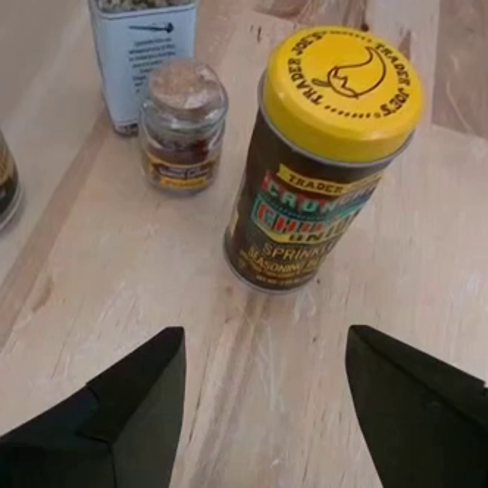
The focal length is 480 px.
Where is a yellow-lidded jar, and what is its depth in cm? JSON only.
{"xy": [325, 155], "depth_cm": 14.0}
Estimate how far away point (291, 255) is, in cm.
19.3
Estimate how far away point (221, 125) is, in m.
0.216
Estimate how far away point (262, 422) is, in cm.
20.3
